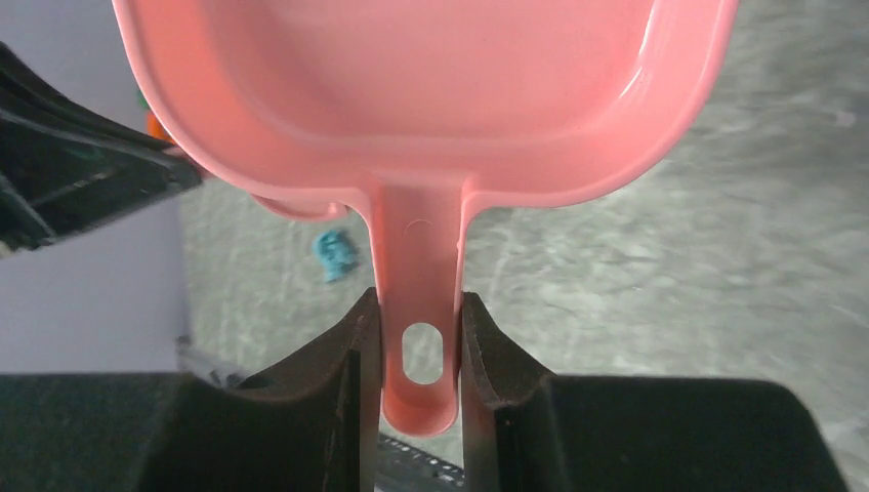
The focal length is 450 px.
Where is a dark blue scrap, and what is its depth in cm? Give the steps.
Location: (333, 245)
Edge pixels: (327, 232), (345, 275)
Size in the image = √((345 − 327)² + (275 − 232)²) = 47 px
True size ≈ 4.9 cm
Distance = focal length × true size / size in the image = 450 × 4.9 / 47 = 46.9 cm
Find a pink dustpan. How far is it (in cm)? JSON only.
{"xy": [420, 112], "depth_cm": 13.9}
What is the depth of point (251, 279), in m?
0.620
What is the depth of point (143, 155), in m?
0.240
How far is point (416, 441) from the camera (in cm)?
43.9
